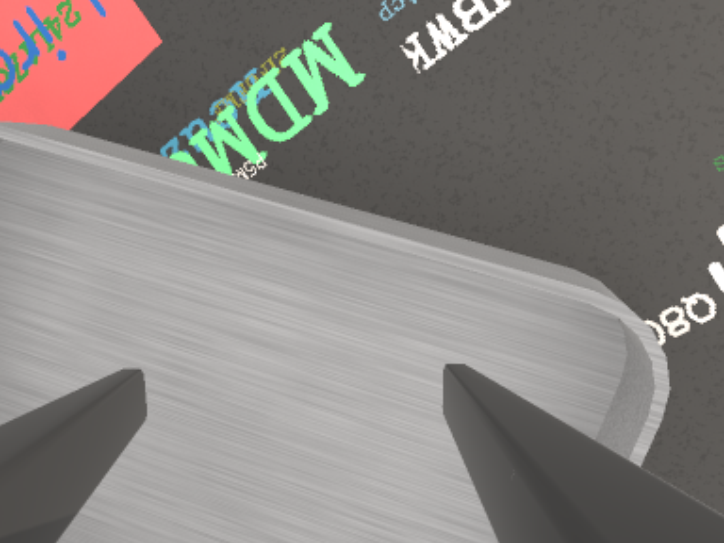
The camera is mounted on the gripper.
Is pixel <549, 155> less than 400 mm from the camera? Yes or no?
yes
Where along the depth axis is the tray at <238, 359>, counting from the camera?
206 mm
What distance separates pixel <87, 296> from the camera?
211 mm
